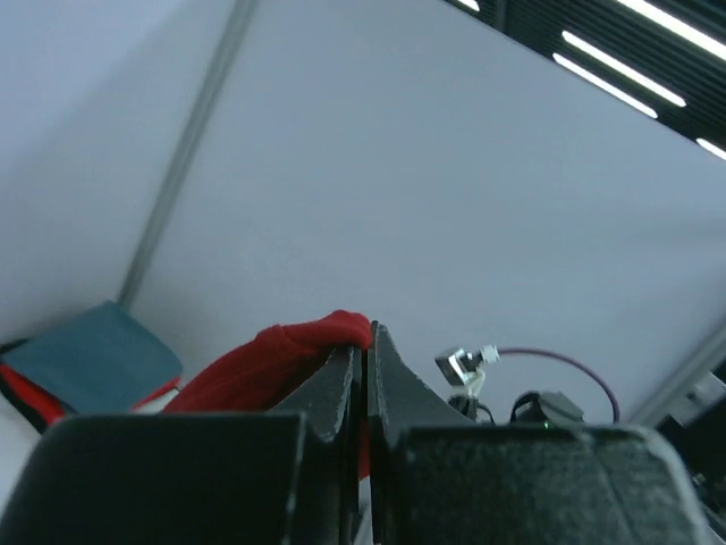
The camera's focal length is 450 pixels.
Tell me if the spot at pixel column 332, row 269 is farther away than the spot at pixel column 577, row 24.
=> no
